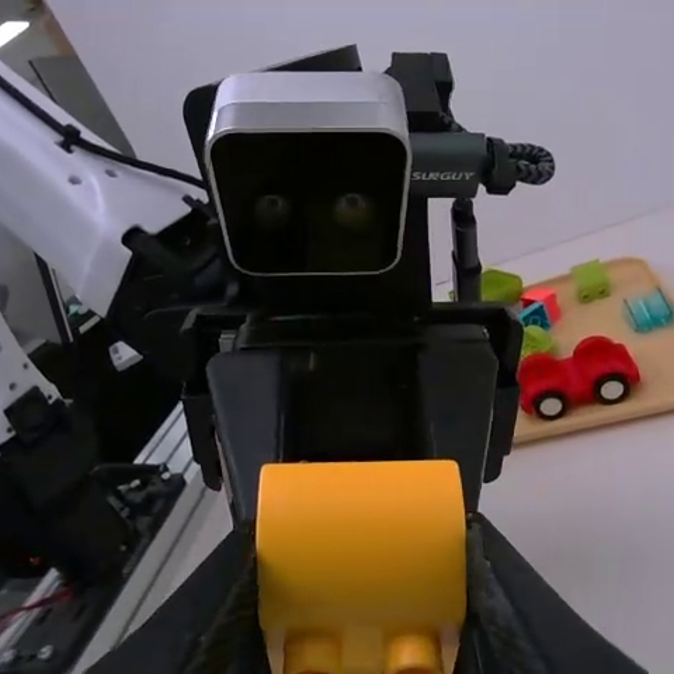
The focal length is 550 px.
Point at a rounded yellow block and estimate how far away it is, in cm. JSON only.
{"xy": [361, 541], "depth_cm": 8.2}
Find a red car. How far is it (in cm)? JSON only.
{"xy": [598, 372], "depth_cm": 43.0}
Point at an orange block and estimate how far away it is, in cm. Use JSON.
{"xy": [545, 295], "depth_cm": 57.4}
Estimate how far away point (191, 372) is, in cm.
16.7
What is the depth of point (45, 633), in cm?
41.8
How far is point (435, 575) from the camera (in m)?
0.080
